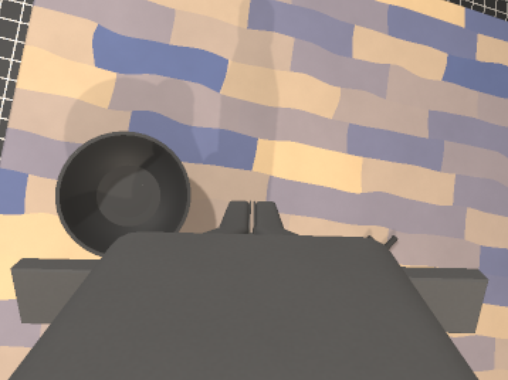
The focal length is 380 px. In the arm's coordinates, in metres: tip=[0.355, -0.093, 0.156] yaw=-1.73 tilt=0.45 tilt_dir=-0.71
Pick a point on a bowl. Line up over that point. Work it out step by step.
Bowl: at (121, 190)
Spot straight below the gripper: (195, 209)
Offset right in the picture ≈ -0.066 m
Offset up in the picture ≈ 0.016 m
Picture right, in the arm's axes = (cos(yaw), sin(yaw)) = (cos(-1.73), sin(-1.73)) = (-0.159, -0.987)
Picture up, in the arm's axes = (-sin(yaw), cos(yaw)) = (0.987, -0.159)
Move = offset right * picture right + offset up * picture up = -0.066 * (-0.159, -0.987) + 0.016 * (0.987, -0.159) = (0.026, 0.063) m
Goal = tip + move = (0.355, -0.093) + (0.026, 0.063) = (0.381, -0.030) m
Length of the move = sqrt(0.026^2 + 0.063^2) = 0.068 m
Lined up before moving (within 0.02 m)? 0.068 >= 0.02, so no
